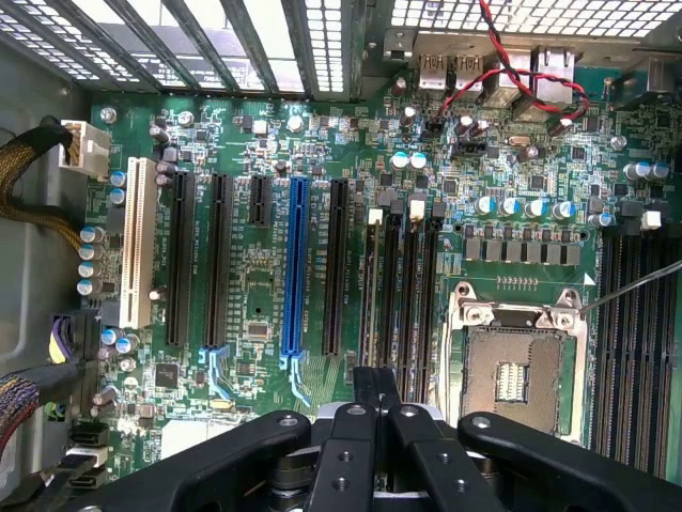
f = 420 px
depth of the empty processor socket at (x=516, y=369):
22.0 cm
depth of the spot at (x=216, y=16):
15.2 cm
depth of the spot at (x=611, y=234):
21.3 cm
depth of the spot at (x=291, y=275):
21.3 cm
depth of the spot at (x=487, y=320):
21.8 cm
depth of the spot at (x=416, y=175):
22.2 cm
